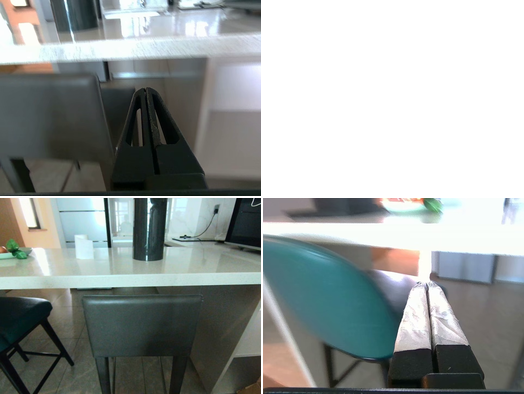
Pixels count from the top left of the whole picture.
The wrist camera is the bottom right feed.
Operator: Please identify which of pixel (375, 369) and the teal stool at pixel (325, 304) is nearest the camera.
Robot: The teal stool at pixel (325, 304).
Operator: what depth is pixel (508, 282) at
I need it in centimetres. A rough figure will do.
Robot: About 174 centimetres.
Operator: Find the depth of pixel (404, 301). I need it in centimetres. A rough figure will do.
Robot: About 50 centimetres.
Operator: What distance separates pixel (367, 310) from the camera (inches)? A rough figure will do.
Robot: About 13 inches.
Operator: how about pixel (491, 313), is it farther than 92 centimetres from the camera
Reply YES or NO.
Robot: YES.
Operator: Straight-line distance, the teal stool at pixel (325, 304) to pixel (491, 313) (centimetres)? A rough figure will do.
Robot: About 141 centimetres.
